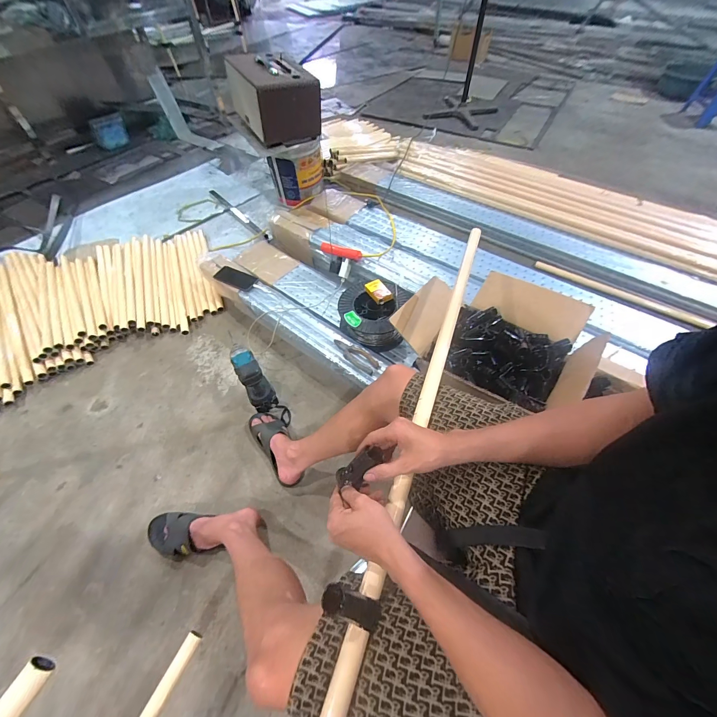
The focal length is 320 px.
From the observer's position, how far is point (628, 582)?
268 mm

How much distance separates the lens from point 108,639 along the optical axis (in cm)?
71.4

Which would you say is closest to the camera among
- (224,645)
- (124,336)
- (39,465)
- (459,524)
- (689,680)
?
(689,680)

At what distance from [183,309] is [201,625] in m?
1.015

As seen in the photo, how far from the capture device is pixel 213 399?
1.083 metres

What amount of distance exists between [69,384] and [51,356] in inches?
4.24

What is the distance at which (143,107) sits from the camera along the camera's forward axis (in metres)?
2.010

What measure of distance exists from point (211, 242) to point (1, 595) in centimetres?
134.7

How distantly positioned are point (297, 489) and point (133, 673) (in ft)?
1.550

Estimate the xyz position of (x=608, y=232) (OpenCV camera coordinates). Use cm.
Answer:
(104.8, -52.9, 134.6)

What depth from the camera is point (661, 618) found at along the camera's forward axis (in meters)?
0.231

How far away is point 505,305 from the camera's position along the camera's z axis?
956mm

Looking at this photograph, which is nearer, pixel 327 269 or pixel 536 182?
pixel 327 269

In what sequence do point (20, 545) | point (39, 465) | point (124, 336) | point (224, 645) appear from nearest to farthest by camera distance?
point (224, 645) → point (20, 545) → point (39, 465) → point (124, 336)

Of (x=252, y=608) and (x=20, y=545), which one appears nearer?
(x=252, y=608)

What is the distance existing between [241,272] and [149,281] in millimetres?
424

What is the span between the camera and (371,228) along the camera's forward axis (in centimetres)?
146.6

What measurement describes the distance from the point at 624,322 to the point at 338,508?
1203mm

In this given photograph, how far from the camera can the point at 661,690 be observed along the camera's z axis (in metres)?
0.211

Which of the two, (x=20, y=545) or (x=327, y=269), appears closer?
(x=20, y=545)

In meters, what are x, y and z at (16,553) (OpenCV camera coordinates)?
(-0.866, 0.493, 0.812)

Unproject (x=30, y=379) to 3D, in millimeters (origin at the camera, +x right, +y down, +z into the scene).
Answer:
(-1112, 70, 1090)

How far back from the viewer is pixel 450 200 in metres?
1.581
